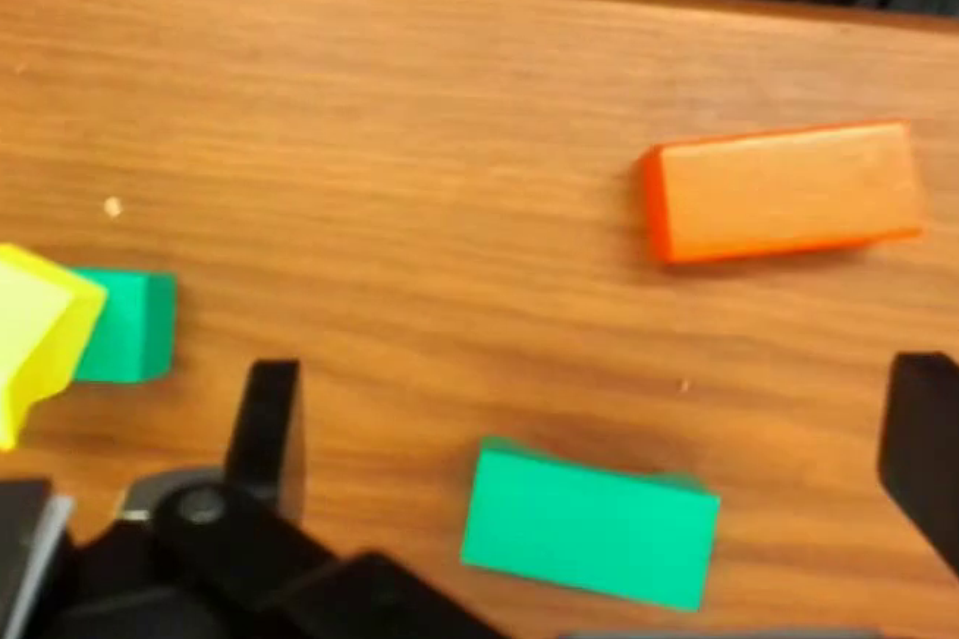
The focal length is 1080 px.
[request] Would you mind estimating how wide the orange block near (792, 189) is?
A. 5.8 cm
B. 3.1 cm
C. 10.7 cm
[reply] B.
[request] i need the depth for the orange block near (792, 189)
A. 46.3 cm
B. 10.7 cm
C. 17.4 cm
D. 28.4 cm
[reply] D.
